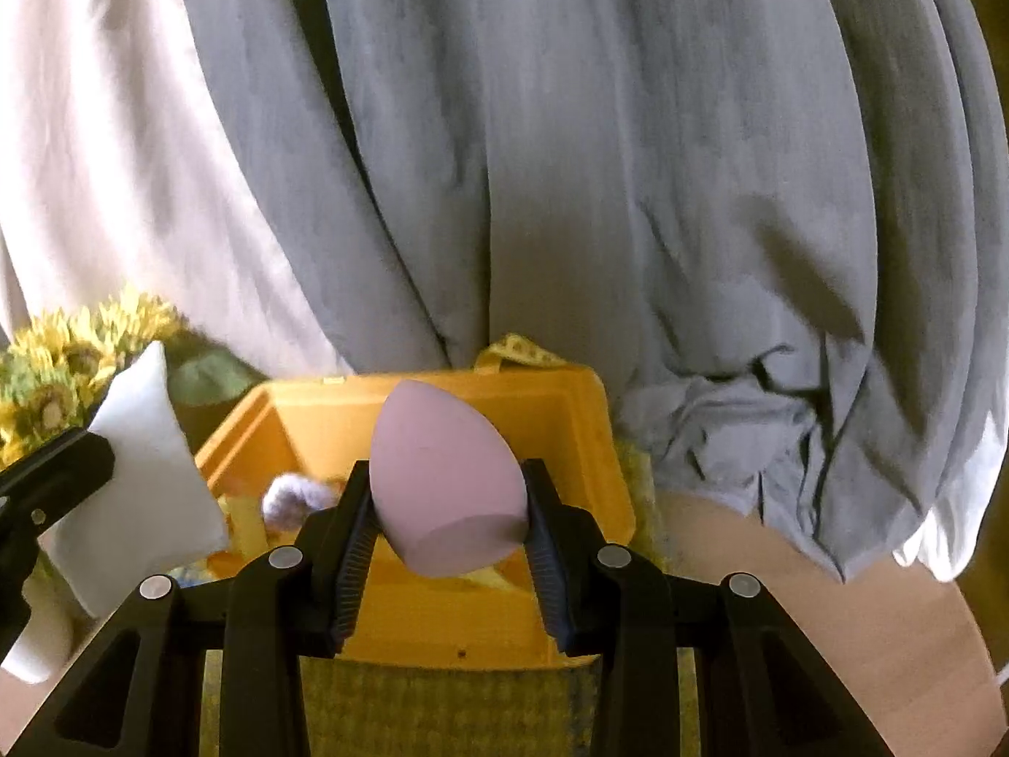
If air were blown at the white cloth located at <102, 174> from the outside inward toward the photo's middle, which way would the white cloth located at <102, 174> be pushed, left or right?
Answer: right
After a pan to centre the white cloth located at <102, 174> that stops halfway, on which side of centre does the white cloth located at <102, 174> remain, left or right?
Answer: left
